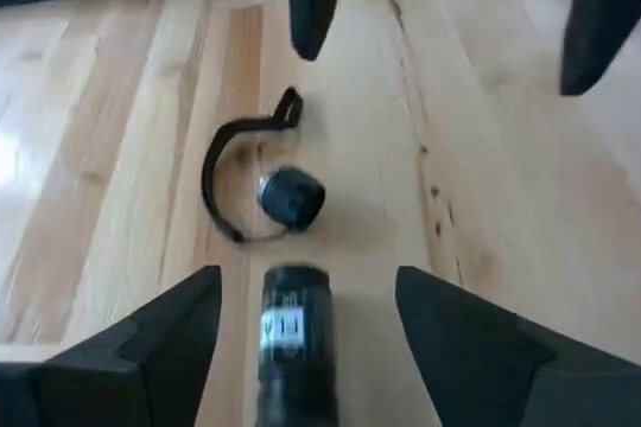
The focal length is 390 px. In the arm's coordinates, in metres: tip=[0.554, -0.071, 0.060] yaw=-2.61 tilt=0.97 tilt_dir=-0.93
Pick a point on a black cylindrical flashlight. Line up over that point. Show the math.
Black cylindrical flashlight: pixel (297, 403)
Where the gripper would land: (316, 326)
Offset right in the picture ≈ -0.008 m
Offset up in the picture ≈ -0.025 m
Picture right, in the arm's axes = (cos(yaw), sin(yaw)) = (cos(-2.61), sin(-2.61)) = (-0.862, -0.507)
Picture up, in the arm's axes = (-sin(yaw), cos(yaw)) = (0.507, -0.862)
Move = offset right × picture right + offset up × picture up = -0.008 × (-0.862, -0.507) + (-0.025) × (0.507, -0.862) = (-0.006, 0.026) m
New position = tip + move = (0.554, -0.071) + (-0.006, 0.026) = (0.548, -0.045) m
Distance to move = √((-0.006)² + 0.026²) = 0.027 m
Lined up before the move (within 0.02 m)? 0.027 ≥ 0.02, so no
